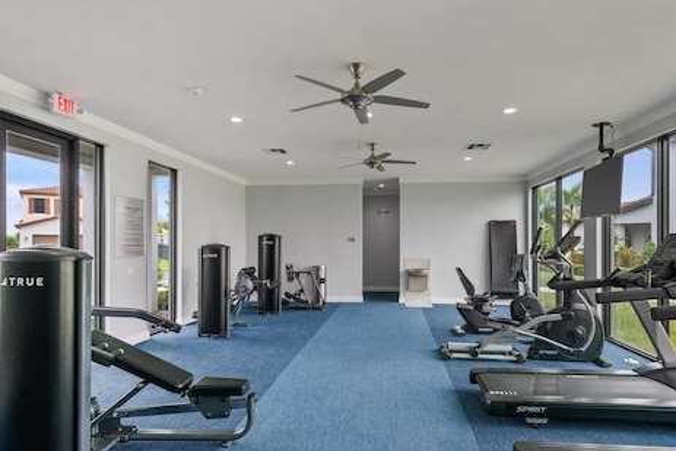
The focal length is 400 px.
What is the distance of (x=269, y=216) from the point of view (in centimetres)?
953

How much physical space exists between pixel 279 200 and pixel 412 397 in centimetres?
680

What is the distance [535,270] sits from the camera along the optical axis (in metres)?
8.36

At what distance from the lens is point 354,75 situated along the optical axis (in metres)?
3.50

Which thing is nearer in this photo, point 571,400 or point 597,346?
point 571,400

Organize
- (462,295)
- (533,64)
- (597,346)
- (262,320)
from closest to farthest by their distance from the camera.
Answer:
1. (533,64)
2. (597,346)
3. (262,320)
4. (462,295)

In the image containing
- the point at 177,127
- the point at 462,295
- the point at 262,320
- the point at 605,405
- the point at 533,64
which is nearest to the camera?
the point at 605,405

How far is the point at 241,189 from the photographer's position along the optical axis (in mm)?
9409

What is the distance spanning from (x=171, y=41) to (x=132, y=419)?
287cm

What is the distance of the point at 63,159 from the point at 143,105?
1127mm

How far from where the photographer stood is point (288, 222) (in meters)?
9.44

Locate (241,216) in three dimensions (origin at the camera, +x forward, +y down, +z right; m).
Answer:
(9.37, -0.17, -2.22)

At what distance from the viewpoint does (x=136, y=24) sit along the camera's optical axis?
2.86 m

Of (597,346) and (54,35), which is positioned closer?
(54,35)

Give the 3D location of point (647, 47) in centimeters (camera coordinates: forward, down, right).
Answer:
(305, -134, 236)

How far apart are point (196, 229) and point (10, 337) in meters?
5.47

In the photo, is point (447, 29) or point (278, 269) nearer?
point (447, 29)

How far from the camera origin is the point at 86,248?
4.87 m

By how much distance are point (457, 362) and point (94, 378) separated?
381 centimetres

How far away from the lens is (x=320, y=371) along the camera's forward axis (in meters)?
4.08

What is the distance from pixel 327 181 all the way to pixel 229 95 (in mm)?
5234

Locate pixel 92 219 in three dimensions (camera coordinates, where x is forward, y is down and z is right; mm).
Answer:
(4942, -52, -2956)

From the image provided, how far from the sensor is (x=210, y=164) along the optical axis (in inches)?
303
